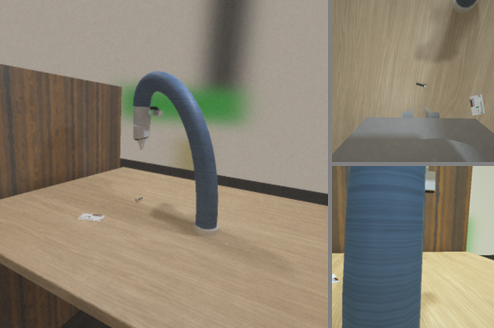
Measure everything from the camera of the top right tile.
### What advance is still needed to bring the fingertips level with the card in inches? Leave out the unit.
8.8

### How far off are the gripper fingertips from the bolt in inches? Leave out the unit.
8.8

### I need to line up with the card. How far sideways in inches? Leave out the unit. Positive means left.
-10.4

